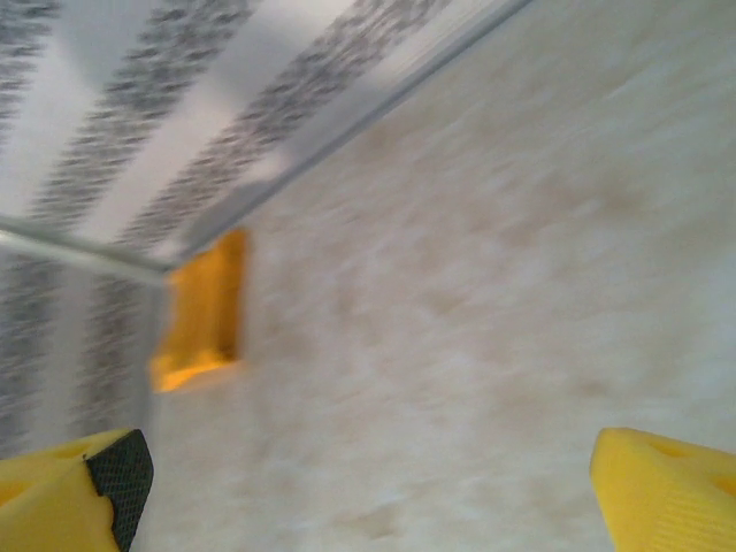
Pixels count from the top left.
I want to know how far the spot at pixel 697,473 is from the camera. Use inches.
~2.7 in
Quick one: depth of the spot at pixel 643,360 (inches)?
~11.2 in
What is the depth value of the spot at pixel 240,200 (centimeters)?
~72.8 cm
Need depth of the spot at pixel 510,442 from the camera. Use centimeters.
~33.1 cm
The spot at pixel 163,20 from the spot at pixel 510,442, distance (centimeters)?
~50.0 cm
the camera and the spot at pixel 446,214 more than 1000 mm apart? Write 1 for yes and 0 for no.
0
